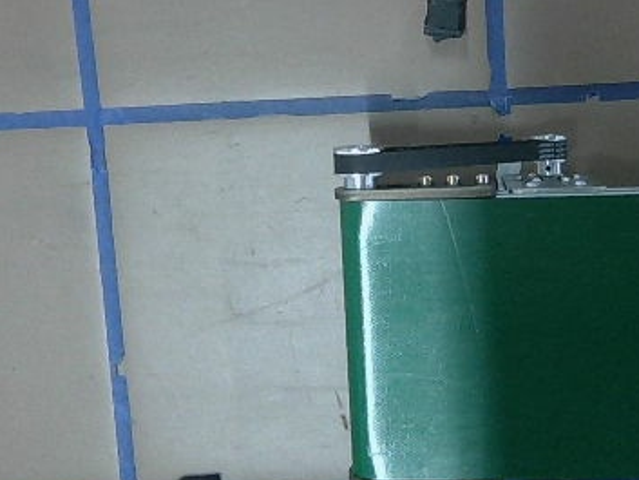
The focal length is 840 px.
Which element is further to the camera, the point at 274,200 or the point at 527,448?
the point at 274,200

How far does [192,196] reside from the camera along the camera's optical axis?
51.1 centimetres

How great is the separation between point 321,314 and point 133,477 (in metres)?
0.16

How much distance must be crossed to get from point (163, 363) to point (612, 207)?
288 mm

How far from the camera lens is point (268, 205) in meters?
0.51

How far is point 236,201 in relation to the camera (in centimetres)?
50.8

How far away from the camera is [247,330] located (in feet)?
1.72

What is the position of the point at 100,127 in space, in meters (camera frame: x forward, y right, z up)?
(0.511, -0.129, 0.067)

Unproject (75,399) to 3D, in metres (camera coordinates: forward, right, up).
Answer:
(0.548, -0.150, -0.098)

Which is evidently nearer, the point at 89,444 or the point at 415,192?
the point at 415,192

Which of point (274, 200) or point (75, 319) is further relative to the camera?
point (75, 319)

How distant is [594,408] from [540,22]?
213mm

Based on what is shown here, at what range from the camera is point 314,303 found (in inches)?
20.19

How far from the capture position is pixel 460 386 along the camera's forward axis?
432 millimetres

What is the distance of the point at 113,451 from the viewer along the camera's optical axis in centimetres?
55.1

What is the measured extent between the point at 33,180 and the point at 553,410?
0.33 meters

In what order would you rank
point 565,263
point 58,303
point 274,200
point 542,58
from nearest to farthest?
point 565,263, point 542,58, point 274,200, point 58,303

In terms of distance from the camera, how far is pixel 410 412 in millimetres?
438

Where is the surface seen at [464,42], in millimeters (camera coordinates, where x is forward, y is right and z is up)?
(468, 82, 113)

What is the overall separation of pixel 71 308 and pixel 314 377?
0.15m

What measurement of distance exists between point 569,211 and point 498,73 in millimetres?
104

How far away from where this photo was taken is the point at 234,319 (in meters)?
0.52

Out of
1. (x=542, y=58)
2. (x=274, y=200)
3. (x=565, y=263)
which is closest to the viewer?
(x=565, y=263)
